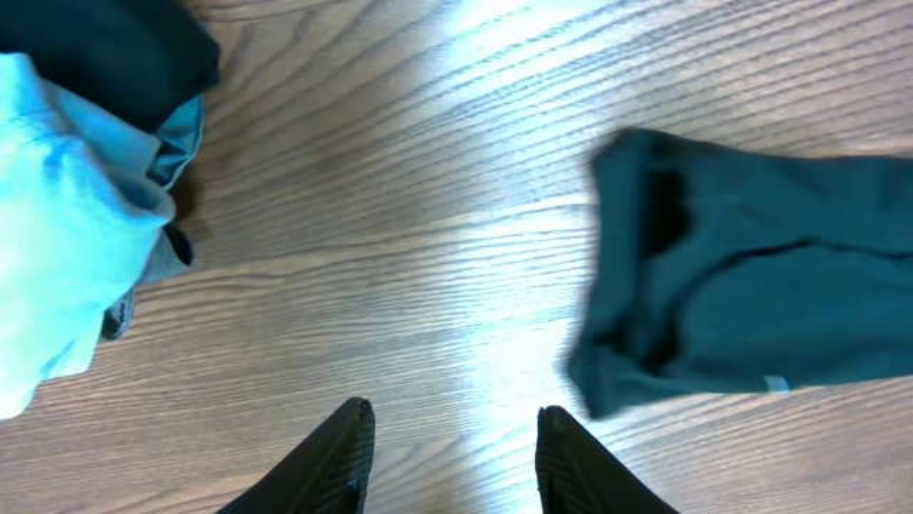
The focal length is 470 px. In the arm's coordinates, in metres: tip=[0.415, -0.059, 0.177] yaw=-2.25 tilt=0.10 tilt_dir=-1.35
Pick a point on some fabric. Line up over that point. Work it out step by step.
Fabric: pixel (129, 52)
Going straight down, the gripper lands at: (437, 198)
Error right in the image ≈ -0.102 m
Error up in the image ≈ 0.073 m
Image right, in the arm's axes = (cos(yaw), sin(yaw)) = (cos(-2.25), sin(-2.25)) = (-0.628, -0.778)
Image up, in the arm's axes = (-sin(yaw), cos(yaw)) = (0.778, -0.628)
Move = error right · image right + error up · image up = -0.102 · (-0.628, -0.778) + 0.073 · (0.778, -0.628) = (0.121, 0.034) m
Target = tip + move = (0.415, -0.059) + (0.121, 0.034) = (0.536, -0.025) m
Length of the move = √(0.121² + 0.034²) = 0.126 m
Lined up to begin with (within 0.02 m)? 0.126 ≥ 0.02, so no
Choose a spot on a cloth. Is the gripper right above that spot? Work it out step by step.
Cloth: pixel (752, 297)
Going straight down, the gripper lands at: (437, 198)
Error right in the image ≈ 0.200 m
Error up in the image ≈ -0.063 m
Image right, in the arm's axes = (cos(yaw), sin(yaw)) = (cos(-2.25), sin(-2.25)) = (-0.628, -0.778)
Image up, in the arm's axes = (-sin(yaw), cos(yaw)) = (0.778, -0.628)
Move = error right · image right + error up · image up = 0.200 · (-0.628, -0.778) + (-0.063) · (0.778, -0.628) = (-0.175, -0.116) m
Target = tip + move = (0.415, -0.059) + (-0.175, -0.116) = (0.240, -0.175) m
Length of the move = √((-0.175)² + (-0.116)²) = 0.210 m
Lined up (within 0.02 m)? 0.210 ≥ 0.02, so no
